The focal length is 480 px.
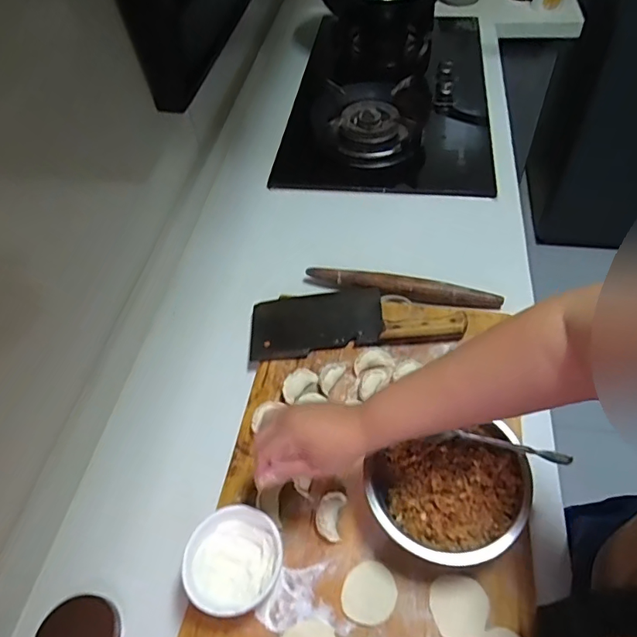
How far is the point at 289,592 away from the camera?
503 mm

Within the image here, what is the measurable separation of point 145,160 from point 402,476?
0.69m

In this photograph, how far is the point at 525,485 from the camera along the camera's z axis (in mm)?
497

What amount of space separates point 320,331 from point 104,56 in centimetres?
49.4

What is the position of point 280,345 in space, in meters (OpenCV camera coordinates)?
(-0.054, 0.039, 0.708)

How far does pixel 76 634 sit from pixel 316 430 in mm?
345

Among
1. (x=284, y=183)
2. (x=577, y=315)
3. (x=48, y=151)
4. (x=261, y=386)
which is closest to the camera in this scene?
(x=577, y=315)

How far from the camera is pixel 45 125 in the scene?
2.545ft

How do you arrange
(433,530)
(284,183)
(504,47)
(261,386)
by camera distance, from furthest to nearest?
(504,47), (284,183), (261,386), (433,530)

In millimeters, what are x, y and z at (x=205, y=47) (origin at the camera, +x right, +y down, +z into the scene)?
(-183, -445, 806)

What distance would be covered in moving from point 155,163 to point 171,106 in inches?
5.19

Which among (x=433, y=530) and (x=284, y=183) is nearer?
(x=433, y=530)

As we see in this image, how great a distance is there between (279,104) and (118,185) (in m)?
0.52

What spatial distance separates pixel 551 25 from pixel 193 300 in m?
1.26

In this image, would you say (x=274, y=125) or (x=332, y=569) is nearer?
(x=332, y=569)

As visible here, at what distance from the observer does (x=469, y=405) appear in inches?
15.54

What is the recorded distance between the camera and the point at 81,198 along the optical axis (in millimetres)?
881

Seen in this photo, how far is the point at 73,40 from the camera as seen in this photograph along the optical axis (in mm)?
681

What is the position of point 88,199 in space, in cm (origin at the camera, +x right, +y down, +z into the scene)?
(-40.6, -21.2, 88.6)

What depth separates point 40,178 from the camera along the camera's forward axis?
83.1 cm

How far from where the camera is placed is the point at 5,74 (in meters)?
0.70

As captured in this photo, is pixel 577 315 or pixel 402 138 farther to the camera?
pixel 402 138

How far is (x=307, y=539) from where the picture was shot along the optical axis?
21.14 inches
